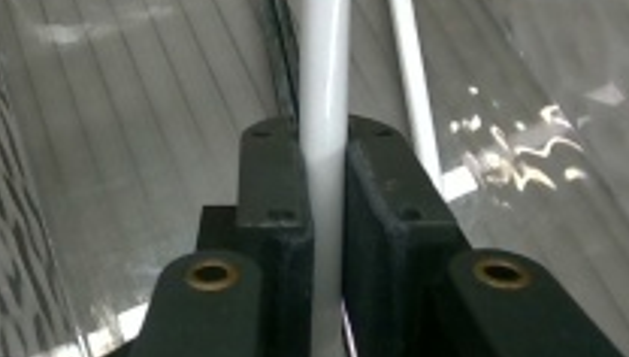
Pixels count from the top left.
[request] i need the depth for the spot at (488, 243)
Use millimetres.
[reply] 183 mm
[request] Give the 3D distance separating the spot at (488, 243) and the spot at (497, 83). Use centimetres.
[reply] 5.0 cm
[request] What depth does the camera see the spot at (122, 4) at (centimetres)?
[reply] 20.2 cm
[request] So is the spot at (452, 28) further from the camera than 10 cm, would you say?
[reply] yep
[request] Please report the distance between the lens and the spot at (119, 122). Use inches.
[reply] 7.4 in
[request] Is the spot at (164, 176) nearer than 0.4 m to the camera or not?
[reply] yep
